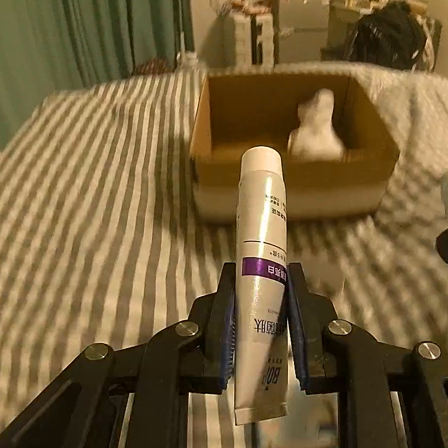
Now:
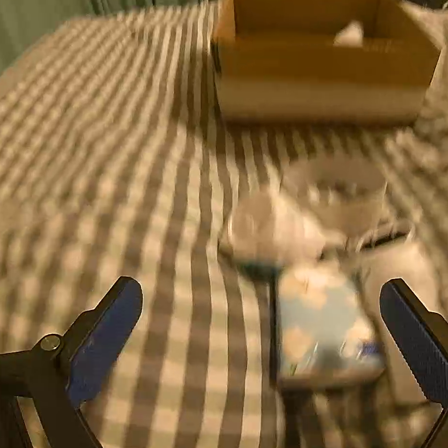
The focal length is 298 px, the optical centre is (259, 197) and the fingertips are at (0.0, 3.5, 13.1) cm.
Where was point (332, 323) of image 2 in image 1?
[296, 410]
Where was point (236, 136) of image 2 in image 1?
[213, 234]
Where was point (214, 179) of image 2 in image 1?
[196, 281]
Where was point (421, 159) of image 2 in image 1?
[378, 256]
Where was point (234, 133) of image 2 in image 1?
[211, 230]
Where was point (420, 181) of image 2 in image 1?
[375, 279]
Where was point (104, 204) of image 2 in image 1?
[110, 319]
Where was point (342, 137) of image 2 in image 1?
[309, 235]
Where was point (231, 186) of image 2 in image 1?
[211, 286]
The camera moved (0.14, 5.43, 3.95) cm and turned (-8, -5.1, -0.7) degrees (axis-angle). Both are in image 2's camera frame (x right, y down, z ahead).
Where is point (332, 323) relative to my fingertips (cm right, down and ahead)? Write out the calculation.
Match in image 1: (296, 410)
Lens distortion: too large to triangulate
Estimated depth ≈ 13.5 cm
Right of the camera ≈ 3.6 cm
Down from the camera ≈ 6.2 cm
Offset = (right, down, depth) − fingertips = (3.6, 6.2, 13.5) − (0.0, 3.5, 13.1) = (3.6, 2.7, 0.4) cm
If I closed now, would that point be between the fingertips? no
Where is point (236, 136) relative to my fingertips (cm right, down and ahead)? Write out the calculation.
Match in image 1: (213, 234)
Lens distortion: small
With the camera's turn undone = (213, 234) rotated by (8, 5.1, 0.7) degrees = (240, 192)
Parallax in y = 192 − 136 = 56 px
Pixels from centre = 192 − 197 = -5 px
Depth = (focal length × move down − pixels from centre × move ahead) ÷ parallax = (298 × 5.43 − (-5) × 3.95) ÷ 56 = (1618.14 − (-19.75)) ÷ 56 = 1637.89 ÷ 56 = 29.2 cm
Right of the camera = (x − centre x) × depth ÷ focal length = (236 − 259) × 29.2 ÷ 298 = -2.3 cm
Down from the camera = (y − centre y) × depth ÷ focal length = (136 − 197) × 29.2 ÷ 298 = -6.0 cm
Offset = (right, down, depth) − fingertips = (-2.3, -6.0, 29.2) − (0.0, 3.5, 13.1) = (-2.3, -9.5, 16.1) cm
If I closed now, would that point be between the fingertips? no
